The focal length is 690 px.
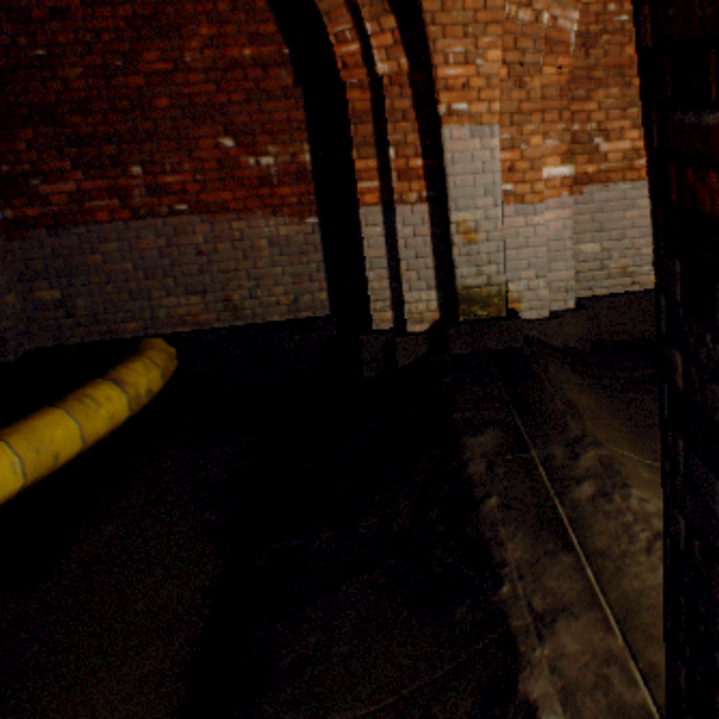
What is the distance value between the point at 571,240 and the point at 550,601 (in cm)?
358

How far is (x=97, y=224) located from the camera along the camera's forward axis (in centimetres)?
632

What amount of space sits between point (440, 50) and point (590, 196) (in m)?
2.03

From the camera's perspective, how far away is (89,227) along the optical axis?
6.33 meters

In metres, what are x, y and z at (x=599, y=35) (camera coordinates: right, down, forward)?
(2.04, -2.78, 5.33)

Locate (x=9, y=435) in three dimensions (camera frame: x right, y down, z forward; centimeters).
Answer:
(-216, 43, 497)

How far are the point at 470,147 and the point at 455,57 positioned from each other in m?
0.68

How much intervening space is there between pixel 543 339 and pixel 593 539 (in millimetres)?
2777

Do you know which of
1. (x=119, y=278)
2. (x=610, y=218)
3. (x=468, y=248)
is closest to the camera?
(x=468, y=248)

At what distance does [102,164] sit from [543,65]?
380 cm

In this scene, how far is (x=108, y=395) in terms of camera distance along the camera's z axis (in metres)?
5.64

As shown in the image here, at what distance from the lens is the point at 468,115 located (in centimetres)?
497

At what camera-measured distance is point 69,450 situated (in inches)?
207

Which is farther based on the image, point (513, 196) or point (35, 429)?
point (513, 196)

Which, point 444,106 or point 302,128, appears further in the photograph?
point 302,128

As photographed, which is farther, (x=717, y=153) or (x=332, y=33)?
(x=332, y=33)

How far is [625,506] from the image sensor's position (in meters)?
3.45

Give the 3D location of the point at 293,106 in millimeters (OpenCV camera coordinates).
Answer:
(-545, -2212, 5905)

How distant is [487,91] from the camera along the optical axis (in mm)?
4893

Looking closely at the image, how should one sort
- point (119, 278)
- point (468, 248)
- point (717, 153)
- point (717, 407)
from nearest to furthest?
point (717, 153), point (717, 407), point (468, 248), point (119, 278)

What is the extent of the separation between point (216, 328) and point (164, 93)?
6.88ft

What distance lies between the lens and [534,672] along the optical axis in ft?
8.78

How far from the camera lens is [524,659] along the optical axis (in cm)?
274
